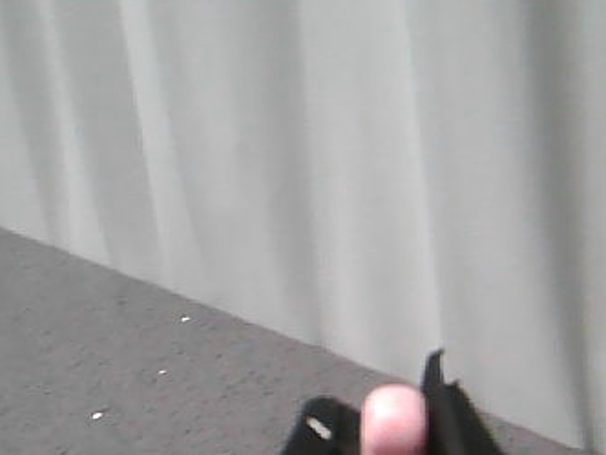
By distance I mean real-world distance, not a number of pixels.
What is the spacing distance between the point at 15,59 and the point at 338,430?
2.906ft

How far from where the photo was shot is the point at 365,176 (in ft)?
2.278

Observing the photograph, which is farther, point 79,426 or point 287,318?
point 287,318

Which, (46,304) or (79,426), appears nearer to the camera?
(79,426)

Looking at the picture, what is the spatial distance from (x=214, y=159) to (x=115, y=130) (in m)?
0.130

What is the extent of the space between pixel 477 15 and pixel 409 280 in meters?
0.233

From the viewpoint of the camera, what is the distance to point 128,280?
3.098 feet

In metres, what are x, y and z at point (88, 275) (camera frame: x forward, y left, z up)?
(0.958, 0.222, -0.049)

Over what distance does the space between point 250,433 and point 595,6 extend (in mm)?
415

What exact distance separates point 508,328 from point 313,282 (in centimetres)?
19.5

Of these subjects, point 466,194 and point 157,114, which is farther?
point 157,114

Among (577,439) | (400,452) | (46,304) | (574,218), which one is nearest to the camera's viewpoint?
(400,452)

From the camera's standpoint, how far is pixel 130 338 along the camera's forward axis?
850 mm

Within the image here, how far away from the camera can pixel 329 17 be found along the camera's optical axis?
0.656 meters

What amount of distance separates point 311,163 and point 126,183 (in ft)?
0.766

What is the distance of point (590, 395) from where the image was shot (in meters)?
0.655

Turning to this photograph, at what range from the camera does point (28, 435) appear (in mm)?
743

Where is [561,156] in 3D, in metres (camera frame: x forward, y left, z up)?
(0.572, -0.167, 0.046)

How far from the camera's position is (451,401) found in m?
0.106

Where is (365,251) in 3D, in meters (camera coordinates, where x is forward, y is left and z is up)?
(0.728, -0.051, -0.019)

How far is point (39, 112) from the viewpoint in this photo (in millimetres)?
938

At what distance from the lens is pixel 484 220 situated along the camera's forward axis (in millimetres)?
626

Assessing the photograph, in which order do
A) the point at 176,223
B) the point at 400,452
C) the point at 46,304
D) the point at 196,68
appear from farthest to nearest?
the point at 46,304 > the point at 176,223 > the point at 196,68 > the point at 400,452
